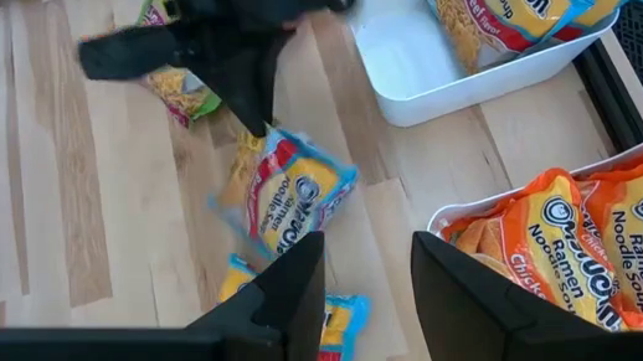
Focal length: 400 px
Distance between the spot at (304, 280) and the spot at (119, 145) please
(Unit: centimeters) About 41.9 centimeters.
From where this photo was taken, how far away is the spot at (197, 257), in centimeters? About 39.0 centimeters.
Depth reading at the spot at (628, 115), in centimeters? About 33.4 centimeters.
From the camera, how far is the spot at (119, 145), in centimeters? About 43.2 centimeters.
Distance of the spot at (453, 314) from the lens, in centimeters? About 8.1 centimeters.
